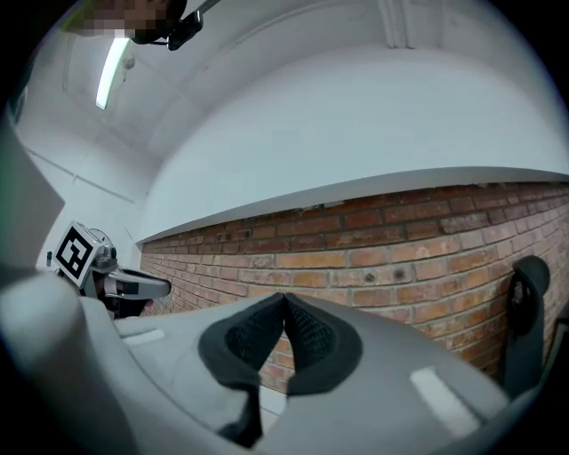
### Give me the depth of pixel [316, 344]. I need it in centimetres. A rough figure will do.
6 cm.

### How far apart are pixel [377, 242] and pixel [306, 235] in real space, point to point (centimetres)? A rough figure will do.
It comes to 22 cm.

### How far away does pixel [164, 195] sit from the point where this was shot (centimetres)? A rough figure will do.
103 cm from the camera.

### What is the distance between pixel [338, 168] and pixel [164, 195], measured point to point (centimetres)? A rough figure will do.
Estimated: 152 cm.

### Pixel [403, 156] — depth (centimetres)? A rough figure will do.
Pixel [403, 156] sits about 25 cm away.

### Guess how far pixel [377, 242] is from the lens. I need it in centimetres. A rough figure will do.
I'd say 35 cm.

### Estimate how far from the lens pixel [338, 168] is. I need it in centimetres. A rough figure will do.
About 31 cm.

